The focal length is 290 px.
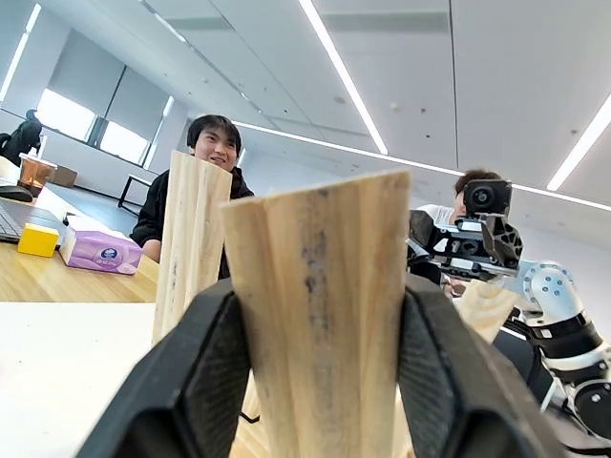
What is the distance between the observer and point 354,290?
70 mm

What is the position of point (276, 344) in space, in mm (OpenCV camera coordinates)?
(-10, 25, 77)

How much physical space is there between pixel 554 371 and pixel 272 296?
0.405 metres

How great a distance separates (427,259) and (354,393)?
233 mm

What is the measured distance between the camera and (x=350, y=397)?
0.262 ft

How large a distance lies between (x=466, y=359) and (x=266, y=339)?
0.155 ft

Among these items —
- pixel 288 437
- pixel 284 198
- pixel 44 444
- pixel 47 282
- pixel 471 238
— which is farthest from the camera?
pixel 47 282

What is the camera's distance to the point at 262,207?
68 mm

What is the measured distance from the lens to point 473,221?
27.8 centimetres

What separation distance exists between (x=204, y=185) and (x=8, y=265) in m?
0.455

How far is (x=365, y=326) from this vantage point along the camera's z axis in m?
0.073

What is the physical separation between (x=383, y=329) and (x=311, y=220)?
0.112 feet

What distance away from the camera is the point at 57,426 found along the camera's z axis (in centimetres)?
21.1

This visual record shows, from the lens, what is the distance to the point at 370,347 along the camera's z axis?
0.076 metres

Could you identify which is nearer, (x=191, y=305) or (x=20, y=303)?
(x=191, y=305)

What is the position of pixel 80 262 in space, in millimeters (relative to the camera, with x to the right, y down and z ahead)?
(-417, 22, 515)

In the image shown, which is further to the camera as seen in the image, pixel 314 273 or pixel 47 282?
pixel 47 282

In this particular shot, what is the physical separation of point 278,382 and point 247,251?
3.9cm

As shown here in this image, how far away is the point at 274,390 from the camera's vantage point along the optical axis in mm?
82

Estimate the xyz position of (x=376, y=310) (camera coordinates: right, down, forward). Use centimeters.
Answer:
(1.6, 1.5, 7.3)

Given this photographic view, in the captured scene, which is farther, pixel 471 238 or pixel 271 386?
pixel 471 238

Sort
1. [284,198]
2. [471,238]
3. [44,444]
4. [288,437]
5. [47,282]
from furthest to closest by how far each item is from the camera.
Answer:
[47,282]
[471,238]
[44,444]
[288,437]
[284,198]

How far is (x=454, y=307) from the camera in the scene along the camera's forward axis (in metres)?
0.068
